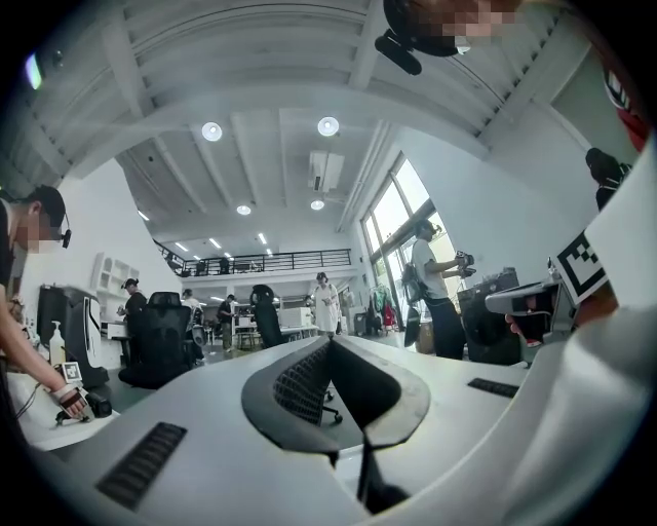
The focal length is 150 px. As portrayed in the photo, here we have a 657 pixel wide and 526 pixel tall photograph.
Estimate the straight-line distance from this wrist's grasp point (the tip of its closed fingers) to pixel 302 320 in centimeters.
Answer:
212.1

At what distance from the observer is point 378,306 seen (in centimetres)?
469.0

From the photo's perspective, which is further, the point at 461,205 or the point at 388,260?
the point at 388,260

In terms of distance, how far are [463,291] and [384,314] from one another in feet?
10.76

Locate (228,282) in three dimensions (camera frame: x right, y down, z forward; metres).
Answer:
(-4.252, 0.896, 5.889)

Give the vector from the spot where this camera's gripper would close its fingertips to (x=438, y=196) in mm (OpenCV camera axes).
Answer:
(2128, -1304, 2429)

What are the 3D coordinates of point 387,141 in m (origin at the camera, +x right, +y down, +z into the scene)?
(1.733, -3.553, 3.791)

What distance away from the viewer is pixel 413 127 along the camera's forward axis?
1.21 metres

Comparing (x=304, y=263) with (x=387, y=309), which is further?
(x=304, y=263)

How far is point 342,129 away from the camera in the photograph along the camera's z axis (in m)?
4.09

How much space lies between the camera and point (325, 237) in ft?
24.66

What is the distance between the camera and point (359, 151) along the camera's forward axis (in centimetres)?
482.2

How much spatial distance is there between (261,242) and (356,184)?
4849mm

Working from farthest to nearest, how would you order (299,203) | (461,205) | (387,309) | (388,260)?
(299,203) → (388,260) → (387,309) → (461,205)

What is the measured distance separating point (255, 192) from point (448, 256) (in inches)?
287.45

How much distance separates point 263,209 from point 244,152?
114.44 inches

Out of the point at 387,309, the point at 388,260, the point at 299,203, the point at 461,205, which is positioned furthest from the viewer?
the point at 299,203

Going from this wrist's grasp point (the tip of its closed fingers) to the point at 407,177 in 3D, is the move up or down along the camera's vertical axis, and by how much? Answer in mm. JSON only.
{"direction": "up", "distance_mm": 2431}

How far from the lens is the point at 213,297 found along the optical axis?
6355 mm

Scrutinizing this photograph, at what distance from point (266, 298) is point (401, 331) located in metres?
4.69

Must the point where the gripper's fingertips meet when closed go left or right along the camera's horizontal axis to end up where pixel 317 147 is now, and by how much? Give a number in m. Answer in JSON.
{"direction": "left", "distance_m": 0.403}

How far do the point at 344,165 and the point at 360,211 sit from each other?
1944mm

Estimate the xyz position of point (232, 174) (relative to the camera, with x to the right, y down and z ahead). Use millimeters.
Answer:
(-3991, -3593, 5349)

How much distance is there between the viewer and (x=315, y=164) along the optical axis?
473.2 centimetres

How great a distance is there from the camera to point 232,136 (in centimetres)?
395.9

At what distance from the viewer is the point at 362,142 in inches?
176.47
